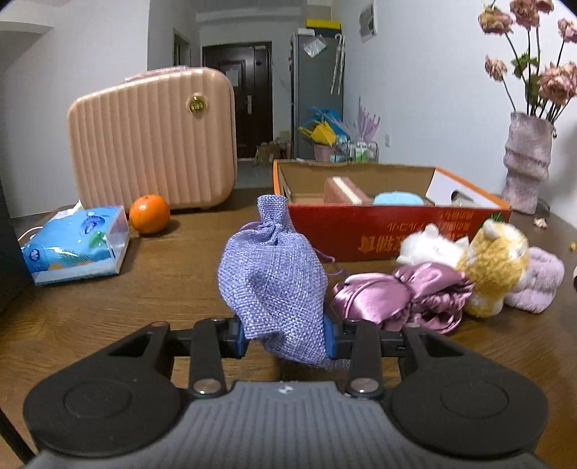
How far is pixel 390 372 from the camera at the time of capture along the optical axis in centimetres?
16.9

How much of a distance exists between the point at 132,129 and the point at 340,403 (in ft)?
1.472

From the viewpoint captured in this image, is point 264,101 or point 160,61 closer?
point 160,61

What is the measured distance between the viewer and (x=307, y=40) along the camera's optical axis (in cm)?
230.6

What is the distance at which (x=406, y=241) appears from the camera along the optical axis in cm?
24.5

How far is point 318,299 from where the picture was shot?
13.4 centimetres

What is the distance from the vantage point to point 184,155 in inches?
15.19

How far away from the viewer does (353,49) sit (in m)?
2.102

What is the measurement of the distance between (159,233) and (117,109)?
0.713 feet

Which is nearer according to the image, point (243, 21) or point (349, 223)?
point (349, 223)

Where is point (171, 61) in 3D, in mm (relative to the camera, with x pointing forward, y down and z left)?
(2511, -2188, 1397)

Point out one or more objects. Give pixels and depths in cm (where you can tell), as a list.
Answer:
- ribbed pink suitcase [152, 137]: 36.3 cm
- brown wooden table [152, 303]: 23.6 cm
- red cardboard box [393, 227]: 28.0 cm
- blue tissue pack [76, 249]: 23.9 cm
- lilac terry headband [537, 285]
- fuzzy yellow plush toy [494, 263]: 15.5 cm

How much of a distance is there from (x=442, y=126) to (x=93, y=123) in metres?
1.381

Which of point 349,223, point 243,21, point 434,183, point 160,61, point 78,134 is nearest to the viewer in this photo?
point 349,223

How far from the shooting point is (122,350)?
0.074 metres

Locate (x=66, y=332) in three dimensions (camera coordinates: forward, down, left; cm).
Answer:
(18.6, 8.8, 21.6)

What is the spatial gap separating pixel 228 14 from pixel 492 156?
4.400 metres

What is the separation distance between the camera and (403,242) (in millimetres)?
251
